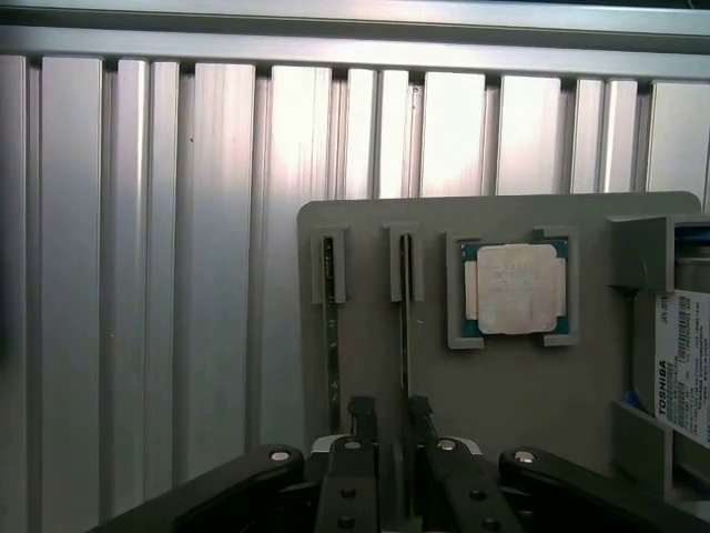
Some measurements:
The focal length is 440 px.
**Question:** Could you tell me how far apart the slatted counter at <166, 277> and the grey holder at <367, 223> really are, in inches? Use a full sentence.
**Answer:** Measured in 3D, the distance from the slatted counter at <166, 277> to the grey holder at <367, 223> is 4.3 in.

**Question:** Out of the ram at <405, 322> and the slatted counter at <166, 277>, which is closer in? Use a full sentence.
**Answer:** Comparing the ram at <405, 322> and the slatted counter at <166, 277>, the smaller distance from the camera belongs to the ram.

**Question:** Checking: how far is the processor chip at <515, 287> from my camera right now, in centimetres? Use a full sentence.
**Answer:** The distance from the camera to the processor chip at <515, 287> is 20.9 cm.

